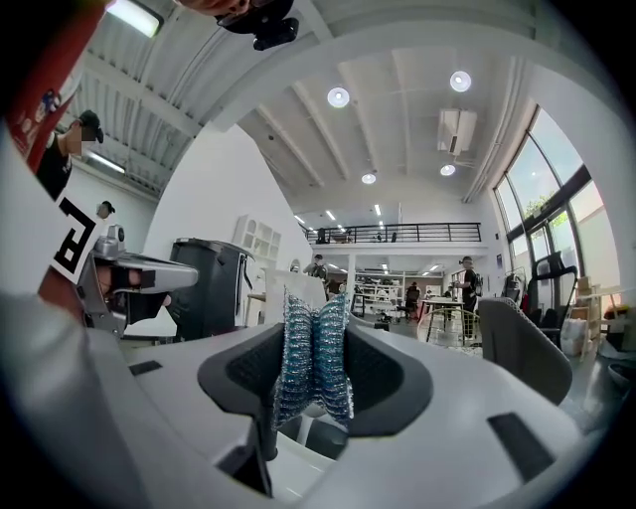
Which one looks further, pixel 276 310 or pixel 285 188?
pixel 285 188

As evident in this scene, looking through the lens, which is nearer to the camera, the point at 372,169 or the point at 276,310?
the point at 276,310

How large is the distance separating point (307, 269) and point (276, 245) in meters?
1.070

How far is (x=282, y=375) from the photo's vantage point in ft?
0.249

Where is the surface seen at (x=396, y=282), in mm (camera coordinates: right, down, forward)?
(2623, 1023, 4726)

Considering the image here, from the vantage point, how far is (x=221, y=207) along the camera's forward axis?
6.435 feet

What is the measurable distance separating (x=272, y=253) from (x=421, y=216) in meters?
5.149

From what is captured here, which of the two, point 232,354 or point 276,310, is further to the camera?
point 276,310

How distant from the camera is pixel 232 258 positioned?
111.0cm

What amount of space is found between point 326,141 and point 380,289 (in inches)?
213.89

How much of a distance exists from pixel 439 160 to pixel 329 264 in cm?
578.1

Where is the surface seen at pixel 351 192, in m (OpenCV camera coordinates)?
(1.345, -2.519, 5.912)

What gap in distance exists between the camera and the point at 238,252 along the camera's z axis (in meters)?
1.176

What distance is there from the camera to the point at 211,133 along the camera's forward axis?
3.974ft

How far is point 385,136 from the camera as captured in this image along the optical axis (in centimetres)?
382.6

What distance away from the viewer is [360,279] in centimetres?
538.6

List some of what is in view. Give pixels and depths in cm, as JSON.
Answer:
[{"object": "blue scrubber", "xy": [313, 369], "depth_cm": 8.0}]

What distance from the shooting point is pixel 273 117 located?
3.732 m
